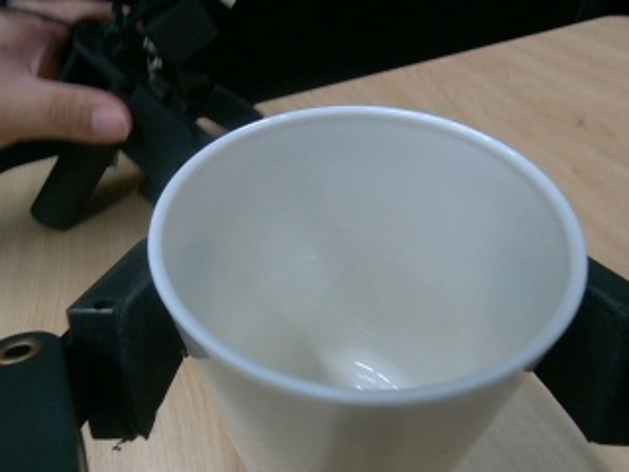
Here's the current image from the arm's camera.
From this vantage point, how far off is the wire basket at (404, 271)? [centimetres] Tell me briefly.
This image doesn't seem to have a wire basket in it.
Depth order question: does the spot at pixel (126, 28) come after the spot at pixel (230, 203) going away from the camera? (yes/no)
Yes
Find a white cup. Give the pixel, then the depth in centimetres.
(370, 266), 12.8 centimeters
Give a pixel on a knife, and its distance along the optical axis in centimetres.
This photo doesn't show any knife.
